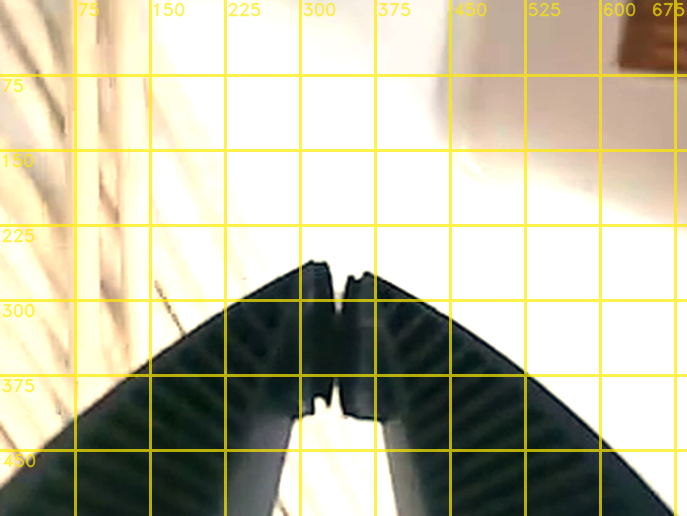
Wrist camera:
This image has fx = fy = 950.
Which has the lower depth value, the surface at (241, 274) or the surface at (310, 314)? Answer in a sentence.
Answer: The closer one is the surface at (310, 314).
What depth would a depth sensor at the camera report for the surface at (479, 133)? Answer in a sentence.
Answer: It's about 200 mm away.
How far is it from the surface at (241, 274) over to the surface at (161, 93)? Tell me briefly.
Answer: About 41 mm, straight-line.
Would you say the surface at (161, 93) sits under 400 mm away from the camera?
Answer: yes
